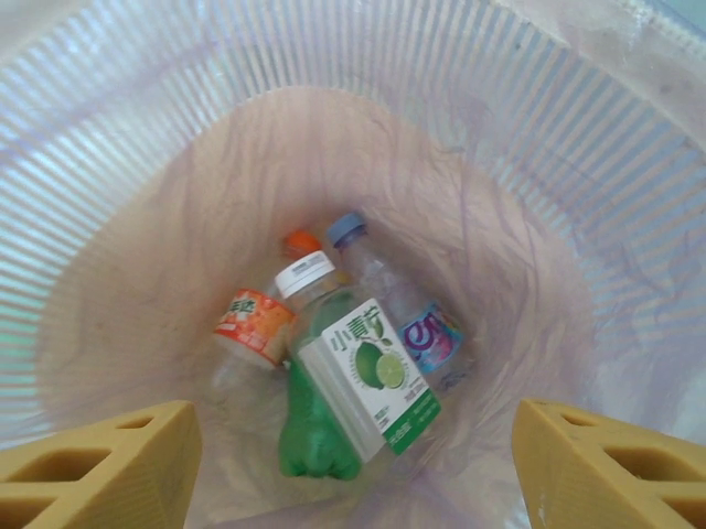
which is nearer, pixel (402, 441) or pixel (449, 390)
Pixel (402, 441)
Seen from the camera, which is farther off, pixel (357, 218) or pixel (312, 433)?
Pixel (357, 218)
So how far is pixel (449, 390) from pixel (402, 441) in inches?
Around 2.5 inches
Give me the direct distance from pixel (357, 218) to pixel (312, 433). Measure in inches.
Around 6.5 inches
